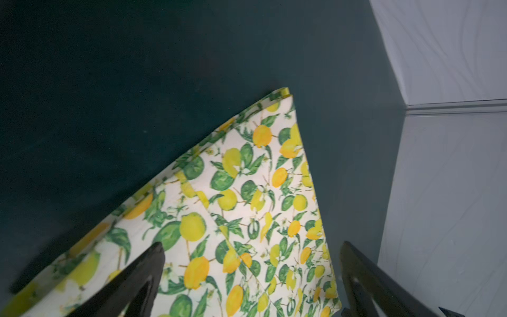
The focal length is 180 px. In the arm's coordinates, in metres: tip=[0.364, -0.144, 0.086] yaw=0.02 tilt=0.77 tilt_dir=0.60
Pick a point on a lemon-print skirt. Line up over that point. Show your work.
Lemon-print skirt: at (228, 208)
Going straight down, the gripper lands at: (196, 214)
Offset right in the picture ≈ 0.030 m
Offset up in the picture ≈ -0.003 m
Picture right, in the arm's axes = (cos(yaw), sin(yaw)) = (cos(0.02), sin(0.02)) = (1.000, 0.020)
Picture up, in the arm's axes = (-sin(yaw), cos(yaw)) = (-0.020, 1.000)
Move = offset right × picture right + offset up × picture up = 0.030 × (1.000, 0.020) + (-0.003) × (-0.020, 1.000) = (0.030, -0.002) m
Target = tip + move = (0.364, -0.144) + (0.030, -0.002) = (0.394, -0.146) m
Length of the move = √(0.030² + (-0.002)²) = 0.030 m
Already lined up (within 0.02 m)? 0.030 ≥ 0.02, so no
